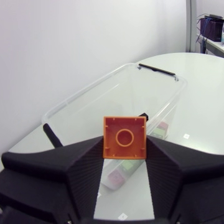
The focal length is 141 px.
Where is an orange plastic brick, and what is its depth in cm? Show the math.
Location: (125, 138)
Endpoints: (124, 116), (124, 159)
Size in the image = 159 - 116 = 43 px
Physical size ~ 3.3 cm
Distance = focal length * physical size / size in the image = 141 * 3.3 / 43 = 10.8 cm
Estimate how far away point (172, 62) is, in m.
0.759
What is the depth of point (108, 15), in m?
0.568
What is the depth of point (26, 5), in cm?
30.0
